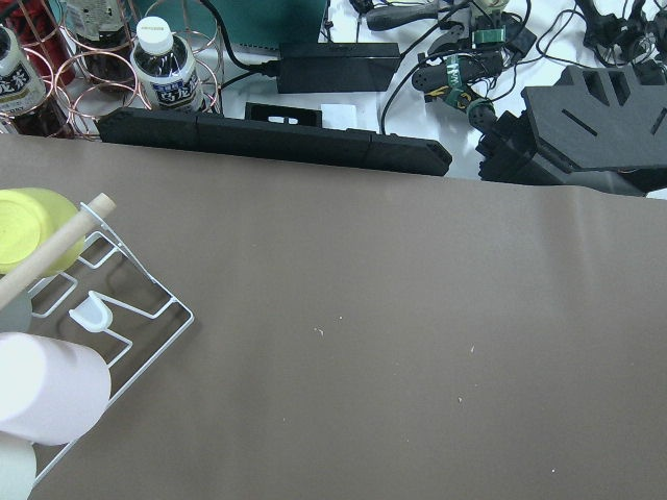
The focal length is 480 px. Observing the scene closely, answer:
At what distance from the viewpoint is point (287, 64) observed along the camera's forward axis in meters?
0.65

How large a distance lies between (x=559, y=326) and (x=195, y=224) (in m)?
0.42

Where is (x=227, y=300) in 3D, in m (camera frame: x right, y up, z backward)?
(-0.108, -0.049, -0.494)

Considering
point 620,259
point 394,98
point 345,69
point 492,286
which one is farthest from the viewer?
point 394,98

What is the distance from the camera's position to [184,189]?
0.52 metres

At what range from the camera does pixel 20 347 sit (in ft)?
1.00

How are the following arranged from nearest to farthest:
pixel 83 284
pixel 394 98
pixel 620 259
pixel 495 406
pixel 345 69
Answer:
pixel 83 284 → pixel 495 406 → pixel 620 259 → pixel 345 69 → pixel 394 98

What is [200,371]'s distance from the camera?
469 mm

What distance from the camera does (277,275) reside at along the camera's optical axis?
0.51 m

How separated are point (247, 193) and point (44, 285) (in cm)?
21.9

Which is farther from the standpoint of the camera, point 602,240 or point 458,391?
point 602,240

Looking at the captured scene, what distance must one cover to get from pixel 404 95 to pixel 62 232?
1.784ft

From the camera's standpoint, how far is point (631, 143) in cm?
61.4

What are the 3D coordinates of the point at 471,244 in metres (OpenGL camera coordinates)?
(0.158, 0.010, -0.558)

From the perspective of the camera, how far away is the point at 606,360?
0.54 meters

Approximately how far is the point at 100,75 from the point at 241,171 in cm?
24.3

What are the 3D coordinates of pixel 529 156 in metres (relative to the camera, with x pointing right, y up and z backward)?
(0.244, 0.120, -0.604)

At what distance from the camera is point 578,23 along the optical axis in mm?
826

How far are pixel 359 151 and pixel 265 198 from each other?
116 millimetres

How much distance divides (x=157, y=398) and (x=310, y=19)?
49.8 cm

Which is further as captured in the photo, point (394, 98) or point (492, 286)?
point (394, 98)

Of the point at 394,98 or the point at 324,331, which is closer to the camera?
the point at 324,331

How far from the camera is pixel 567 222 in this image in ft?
1.92
